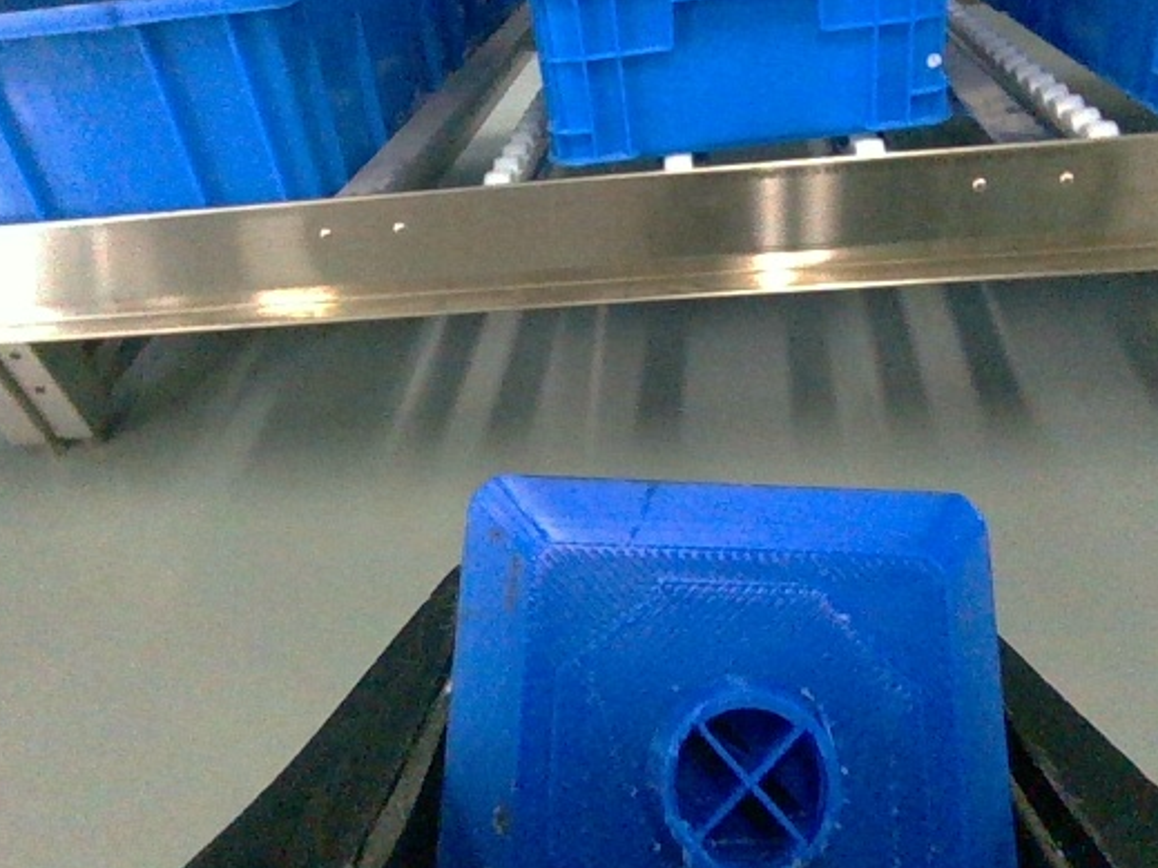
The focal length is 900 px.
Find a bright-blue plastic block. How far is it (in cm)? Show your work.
Position in the image: (724, 686)
Edge pixels: (454, 682), (998, 682)
Size in pixels = 998 - 454 = 544 px
Real size ≈ 4.2 cm
Depth = focal length × real size / size in pixels = 900 × 4.2 / 544 = 6.9 cm
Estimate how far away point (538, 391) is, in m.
1.04
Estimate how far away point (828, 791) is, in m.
0.06
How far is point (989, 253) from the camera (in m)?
0.64
